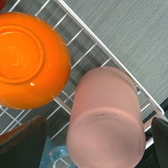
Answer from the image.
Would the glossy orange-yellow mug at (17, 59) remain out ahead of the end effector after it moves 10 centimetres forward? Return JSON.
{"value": false}
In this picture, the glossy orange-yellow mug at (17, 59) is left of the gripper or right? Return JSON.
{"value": "left"}
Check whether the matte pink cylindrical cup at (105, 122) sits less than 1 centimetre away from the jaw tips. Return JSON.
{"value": false}
